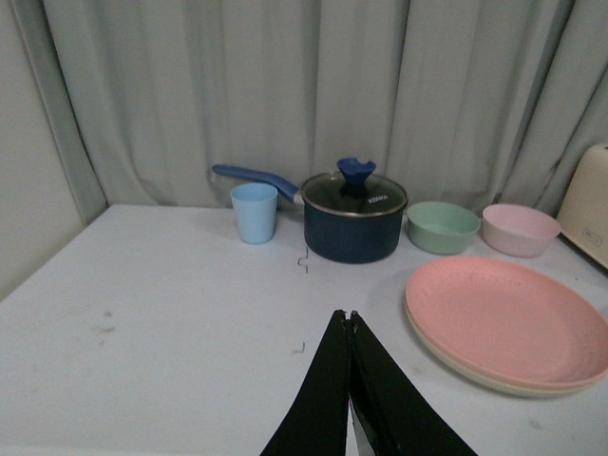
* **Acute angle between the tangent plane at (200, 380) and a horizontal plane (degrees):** 0 degrees
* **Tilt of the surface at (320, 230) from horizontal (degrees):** 84 degrees
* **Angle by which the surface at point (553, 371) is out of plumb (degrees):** 80 degrees
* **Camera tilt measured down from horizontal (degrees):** 29 degrees
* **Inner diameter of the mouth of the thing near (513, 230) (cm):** 11.7 cm
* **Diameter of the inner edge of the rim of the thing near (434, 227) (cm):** 11.7 cm
